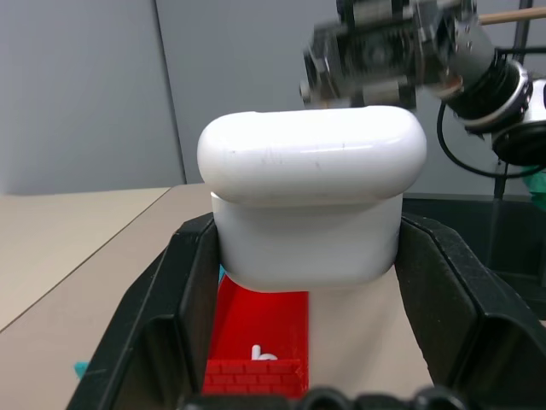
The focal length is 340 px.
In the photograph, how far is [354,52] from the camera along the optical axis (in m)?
0.18

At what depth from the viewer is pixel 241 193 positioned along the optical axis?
0.07 metres

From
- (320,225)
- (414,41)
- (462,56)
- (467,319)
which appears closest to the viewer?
(467,319)

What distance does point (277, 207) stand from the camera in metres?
0.08

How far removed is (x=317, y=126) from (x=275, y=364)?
158mm

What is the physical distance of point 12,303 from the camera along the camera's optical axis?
1.083ft

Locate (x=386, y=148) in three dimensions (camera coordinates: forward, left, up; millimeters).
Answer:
(69, -23, 12)

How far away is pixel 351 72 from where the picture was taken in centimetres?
18.3

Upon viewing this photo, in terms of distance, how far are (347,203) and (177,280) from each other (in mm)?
42

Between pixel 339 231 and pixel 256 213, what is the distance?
0.02 m

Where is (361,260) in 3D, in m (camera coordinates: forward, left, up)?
(0.086, -0.023, -0.013)

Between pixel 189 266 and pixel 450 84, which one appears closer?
pixel 189 266

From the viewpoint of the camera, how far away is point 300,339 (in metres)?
0.24

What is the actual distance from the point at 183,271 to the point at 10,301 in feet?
1.21

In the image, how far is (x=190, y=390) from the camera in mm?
67

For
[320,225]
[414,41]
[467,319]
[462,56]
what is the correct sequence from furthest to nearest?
[462,56] → [414,41] → [320,225] → [467,319]

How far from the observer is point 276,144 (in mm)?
70

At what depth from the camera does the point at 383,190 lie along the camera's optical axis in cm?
7.3

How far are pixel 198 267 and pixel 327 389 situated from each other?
3.6 cm

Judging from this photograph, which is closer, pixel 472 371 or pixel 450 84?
pixel 472 371

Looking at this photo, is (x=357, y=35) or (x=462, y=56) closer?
(x=357, y=35)

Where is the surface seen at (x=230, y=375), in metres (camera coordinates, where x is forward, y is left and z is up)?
(0.194, 0.024, -0.097)

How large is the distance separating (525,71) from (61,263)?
53.0 cm
